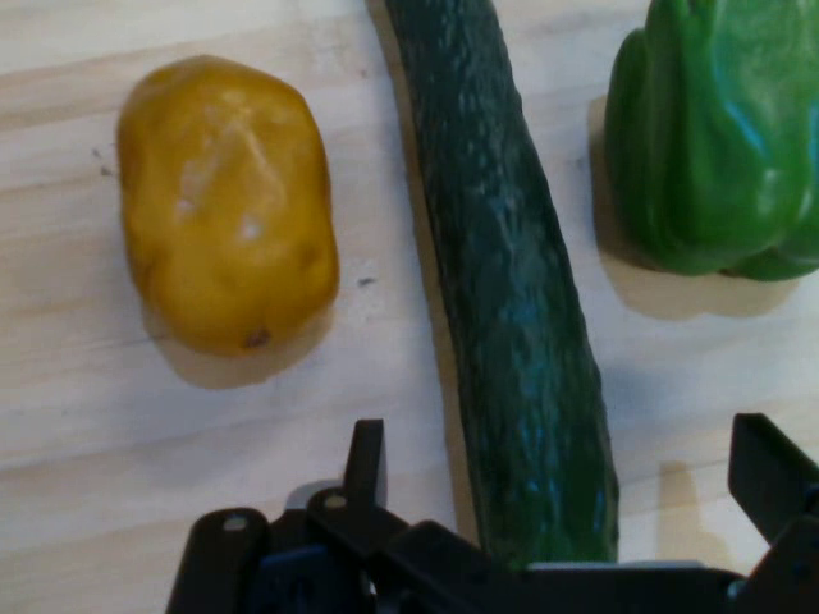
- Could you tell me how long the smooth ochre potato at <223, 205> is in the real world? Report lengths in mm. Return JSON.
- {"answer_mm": 86}
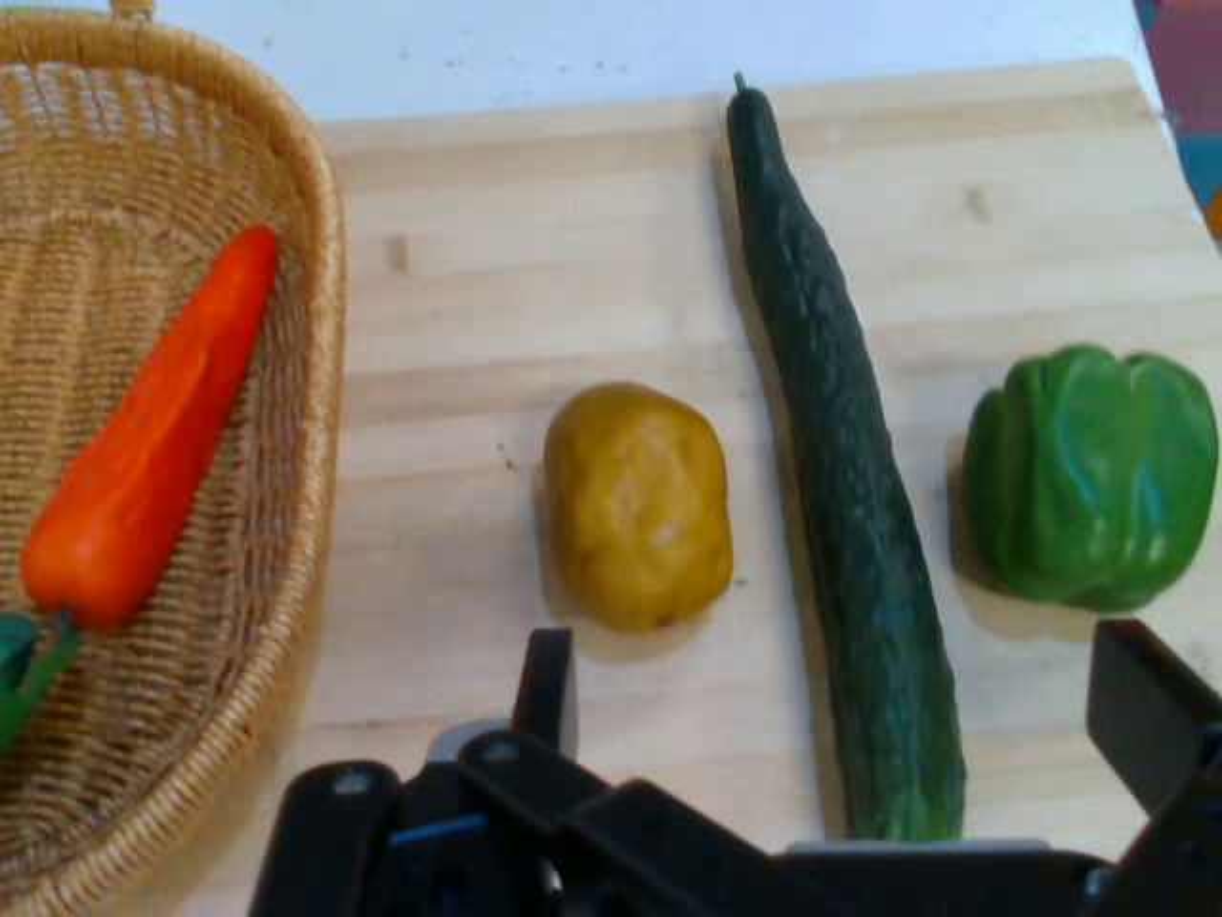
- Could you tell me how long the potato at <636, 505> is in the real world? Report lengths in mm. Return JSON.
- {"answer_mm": 86}
